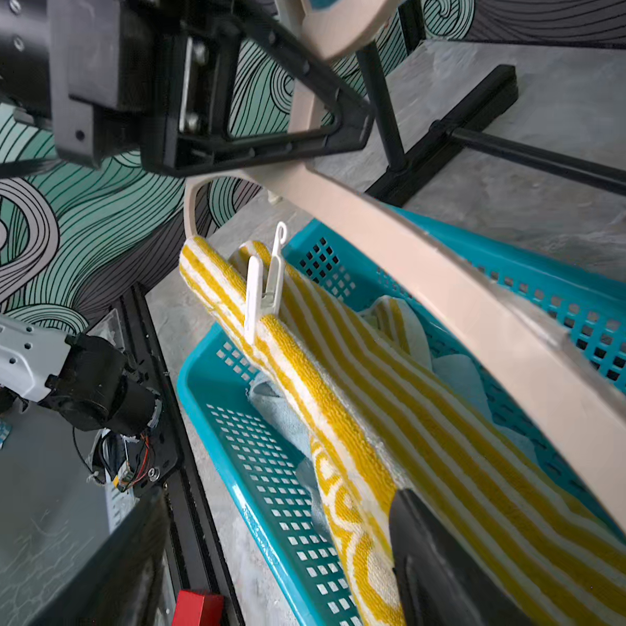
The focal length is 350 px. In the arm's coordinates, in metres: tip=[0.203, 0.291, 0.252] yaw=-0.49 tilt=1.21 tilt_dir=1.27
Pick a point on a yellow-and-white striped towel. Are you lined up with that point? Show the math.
Yellow-and-white striped towel: at (386, 412)
Going straight down, the gripper lands at: (424, 589)
Error right in the image ≈ 0.018 m (measured in the arm's xy plane; from this camera angle, the point appears left of the landing spot)
Error up in the image ≈ 0.073 m
Image right, in the arm's axes = (cos(yaw), sin(yaw)) = (cos(-0.49), sin(-0.49)) = (0.882, -0.471)
Image up, in the arm's axes = (-sin(yaw), cos(yaw)) = (0.471, 0.882)
Move = error right × image right + error up × image up = 0.018 × (0.882, -0.471) + 0.073 × (0.471, 0.882) = (0.050, 0.056) m
Goal = tip + move = (0.203, 0.291) + (0.050, 0.056) = (0.253, 0.347) m
Distance to move = √(0.050² + 0.056²) = 0.075 m
Lined up (within 0.02 m)? 0.075 ≥ 0.02, so no
